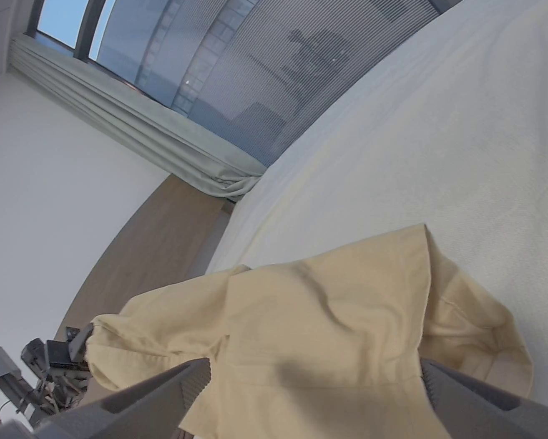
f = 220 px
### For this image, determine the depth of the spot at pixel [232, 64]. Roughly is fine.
Around 105 centimeters.

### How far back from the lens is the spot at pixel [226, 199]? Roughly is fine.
Around 143 centimeters.

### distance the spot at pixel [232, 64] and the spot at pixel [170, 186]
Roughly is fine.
Around 75 centimeters.

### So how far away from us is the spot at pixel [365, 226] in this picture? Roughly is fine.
Around 23 centimeters.

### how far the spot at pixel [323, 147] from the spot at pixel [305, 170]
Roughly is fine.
Around 8 centimeters.

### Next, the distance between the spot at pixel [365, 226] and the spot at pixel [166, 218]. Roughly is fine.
Around 114 centimeters.

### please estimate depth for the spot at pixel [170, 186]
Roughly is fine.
Around 127 centimeters.

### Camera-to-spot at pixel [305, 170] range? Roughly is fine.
Around 57 centimeters.

